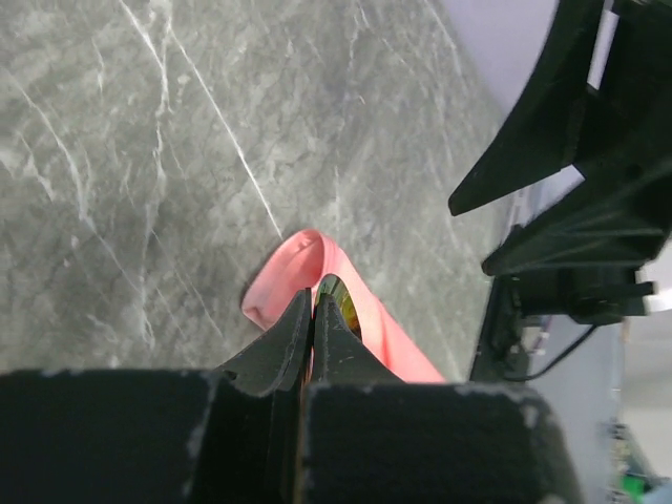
[INFO] range to the point at (196, 272): 24.5 cm.
[INFO] the point at (35, 389) camera distance: 3.3 cm.
[INFO] the point at (495, 371) to the point at (294, 341) depth separation: 37.9 cm.
[INFO] range to the point at (36, 230): 19.3 cm.
[INFO] the point at (553, 404) z distance from camera: 58.9 cm.
[INFO] distance camera to the point at (448, 267): 44.3 cm.
